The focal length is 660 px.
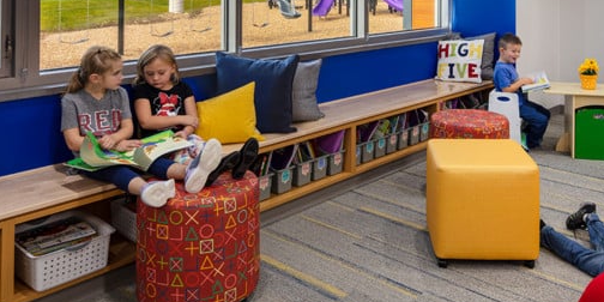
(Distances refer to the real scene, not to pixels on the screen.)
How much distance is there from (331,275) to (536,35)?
4.27m

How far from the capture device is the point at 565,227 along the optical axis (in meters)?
3.45

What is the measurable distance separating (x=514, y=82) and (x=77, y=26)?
3.15 meters

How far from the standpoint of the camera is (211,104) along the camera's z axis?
3525 mm

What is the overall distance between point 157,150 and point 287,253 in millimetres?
831

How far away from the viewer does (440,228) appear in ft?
9.83

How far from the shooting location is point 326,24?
5.24 m

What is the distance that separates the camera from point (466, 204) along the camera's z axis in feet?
9.58

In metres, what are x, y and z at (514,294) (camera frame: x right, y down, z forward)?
(0.91, 0.62, 2.74)

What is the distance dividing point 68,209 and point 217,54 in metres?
1.45

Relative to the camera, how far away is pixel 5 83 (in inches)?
123

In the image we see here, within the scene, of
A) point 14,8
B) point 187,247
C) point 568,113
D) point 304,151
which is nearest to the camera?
point 187,247

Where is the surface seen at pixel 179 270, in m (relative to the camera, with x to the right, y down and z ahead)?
(-0.46, 0.45, 2.58)

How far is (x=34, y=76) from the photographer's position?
323 cm

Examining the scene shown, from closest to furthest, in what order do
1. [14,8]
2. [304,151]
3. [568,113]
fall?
[14,8]
[304,151]
[568,113]

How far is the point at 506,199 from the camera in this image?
288cm

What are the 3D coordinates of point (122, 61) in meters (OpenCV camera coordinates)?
(-0.89, -0.45, 3.44)

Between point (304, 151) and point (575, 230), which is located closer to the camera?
point (575, 230)

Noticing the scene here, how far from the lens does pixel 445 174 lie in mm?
2932

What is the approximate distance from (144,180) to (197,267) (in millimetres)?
499

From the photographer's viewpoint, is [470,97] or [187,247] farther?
[470,97]

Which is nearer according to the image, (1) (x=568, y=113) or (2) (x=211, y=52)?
(2) (x=211, y=52)

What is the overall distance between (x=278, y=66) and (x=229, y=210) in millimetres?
1415
